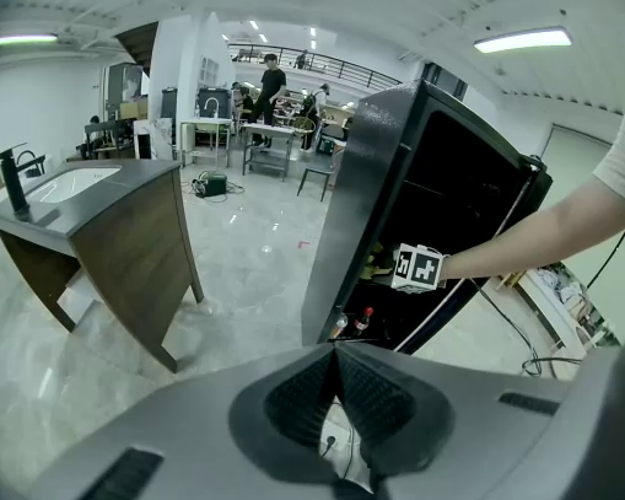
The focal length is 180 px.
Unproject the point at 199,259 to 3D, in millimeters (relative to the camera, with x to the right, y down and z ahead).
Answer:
(-852, 73, 1305)

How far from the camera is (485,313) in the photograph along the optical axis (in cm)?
135.8

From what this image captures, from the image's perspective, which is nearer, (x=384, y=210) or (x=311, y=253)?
(x=384, y=210)

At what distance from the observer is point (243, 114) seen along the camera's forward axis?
3.63 meters

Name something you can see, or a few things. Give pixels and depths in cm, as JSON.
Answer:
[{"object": "bottle", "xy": [366, 320], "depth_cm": 67.6}, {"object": "fridge", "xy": [432, 219], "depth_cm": 44.3}]

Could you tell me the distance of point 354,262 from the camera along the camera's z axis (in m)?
0.41

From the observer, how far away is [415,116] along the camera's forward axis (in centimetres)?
22.3

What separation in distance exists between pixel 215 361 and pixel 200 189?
1981mm

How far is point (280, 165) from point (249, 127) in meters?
0.81

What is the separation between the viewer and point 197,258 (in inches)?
51.57

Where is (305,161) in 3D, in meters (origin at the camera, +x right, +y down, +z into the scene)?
(-0.163, -1.688, 3.350)

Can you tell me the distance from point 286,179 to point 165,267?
8.909 ft

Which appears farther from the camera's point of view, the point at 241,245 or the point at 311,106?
the point at 311,106

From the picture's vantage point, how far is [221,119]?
98.76 inches

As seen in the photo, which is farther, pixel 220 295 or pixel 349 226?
pixel 220 295

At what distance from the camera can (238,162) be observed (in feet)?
10.49

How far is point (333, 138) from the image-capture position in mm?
3564

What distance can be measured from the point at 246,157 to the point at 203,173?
110.6cm
